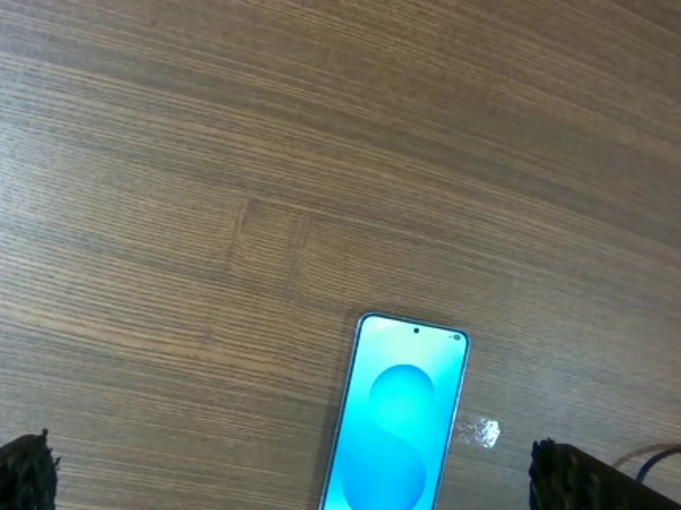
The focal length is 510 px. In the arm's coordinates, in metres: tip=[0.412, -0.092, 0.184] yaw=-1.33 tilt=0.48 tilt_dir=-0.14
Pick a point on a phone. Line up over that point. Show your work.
Phone: pixel (408, 357)
Going straight down, the gripper lands at: (235, 338)
Gap right in the image: about 0.101 m
Gap up in the image: about -0.011 m
Image right, in the arm's axes = (cos(yaw), sin(yaw)) = (cos(-1.33), sin(-1.33)) = (0.238, -0.971)
Image up, in the arm's axes = (-sin(yaw), cos(yaw)) = (0.971, 0.238)
Move = gap right * image right + gap up * image up = 0.101 * (0.238, -0.971) + (-0.011) * (0.971, 0.238) = (0.013, -0.101) m
Goal = tip + move = (0.412, -0.092) + (0.013, -0.101) = (0.425, -0.193) m
Length of the move = sqrt(0.013^2 + (-0.101)^2) = 0.102 m
Lined up before the move (within 0.02 m)? 0.102 >= 0.02, so no
